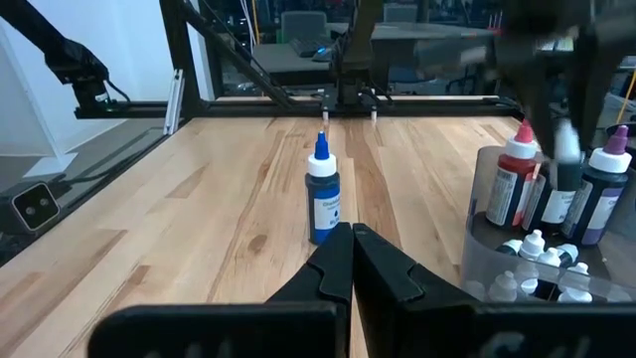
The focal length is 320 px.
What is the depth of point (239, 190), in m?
0.449
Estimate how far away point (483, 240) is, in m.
0.340
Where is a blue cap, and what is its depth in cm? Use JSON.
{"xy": [321, 154], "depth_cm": 30.2}
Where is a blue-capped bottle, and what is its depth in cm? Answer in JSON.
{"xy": [321, 177], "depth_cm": 30.3}
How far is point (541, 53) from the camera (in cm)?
20.6
